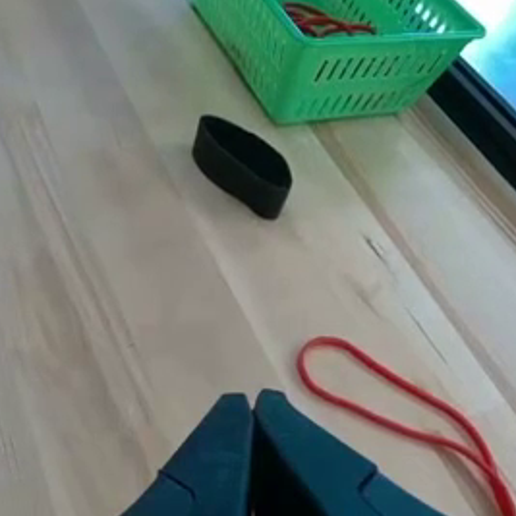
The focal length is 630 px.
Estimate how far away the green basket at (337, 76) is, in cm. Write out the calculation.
Physical size ≈ 12.6 cm
Edge pixels: (221, 43), (466, 43)
Apparent size = 466 - 221 = 245 px
Distance = focal length * physical size / apparent size = 630 * 12.6 / 245 = 32.4 cm
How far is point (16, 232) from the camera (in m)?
0.250
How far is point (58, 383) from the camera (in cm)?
21.4
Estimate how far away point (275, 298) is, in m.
0.256
